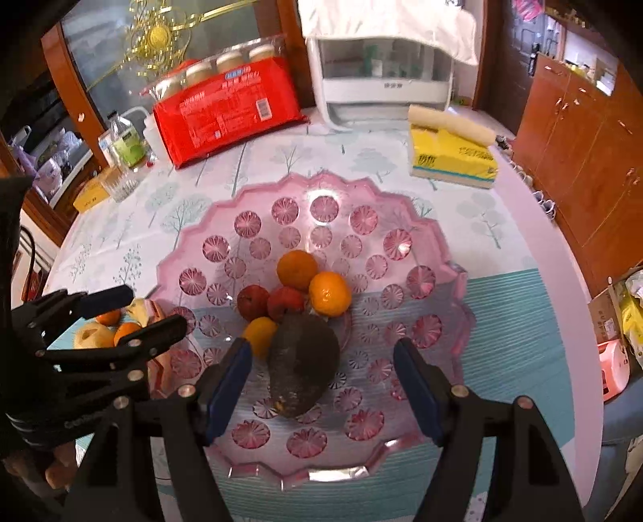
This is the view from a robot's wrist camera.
Would the avocado at pixel (303, 361) go between two walls 3.7 cm apart? True or false?
Answer: False.
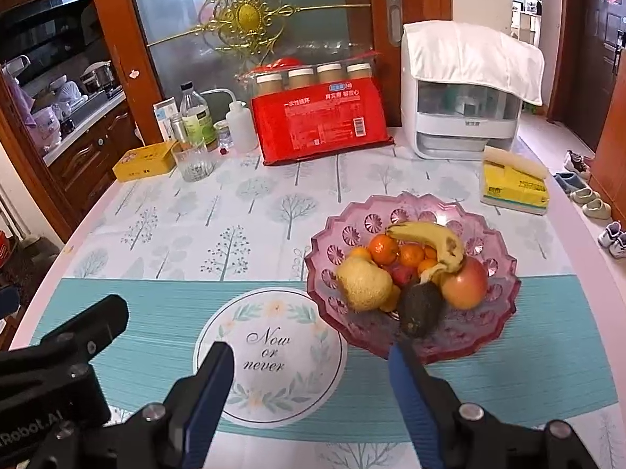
Would the yellow pear at pixel (363, 288) go between two walls 4 cm apart? True or false?
Answer: False.
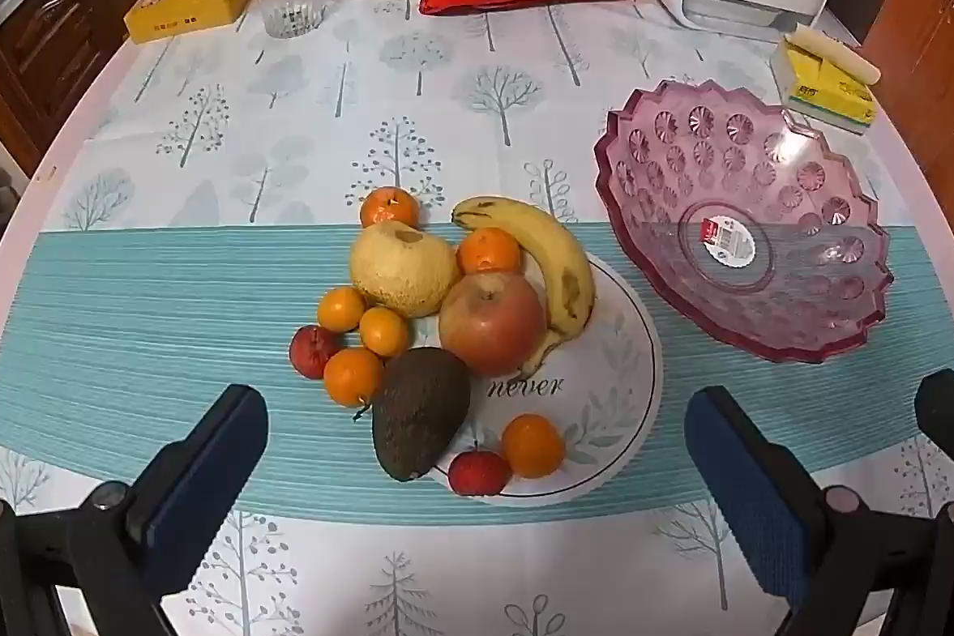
Would the pale pear at pixel (403, 268) go between two walls 3 cm apart? True or false?
Answer: False.
